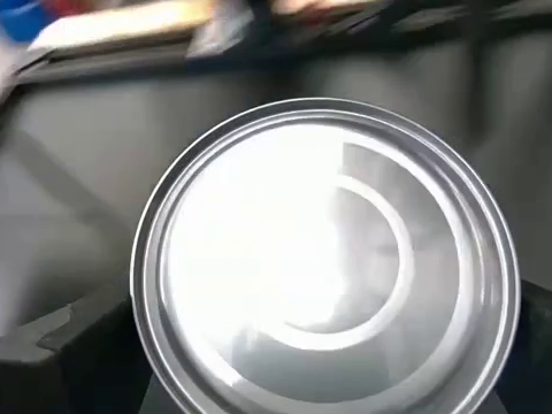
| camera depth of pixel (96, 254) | 34.2 centimetres |
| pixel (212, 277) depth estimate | 9.3 centimetres |
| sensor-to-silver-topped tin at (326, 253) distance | 9.7 centimetres |
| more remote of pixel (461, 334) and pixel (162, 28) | pixel (162, 28) |
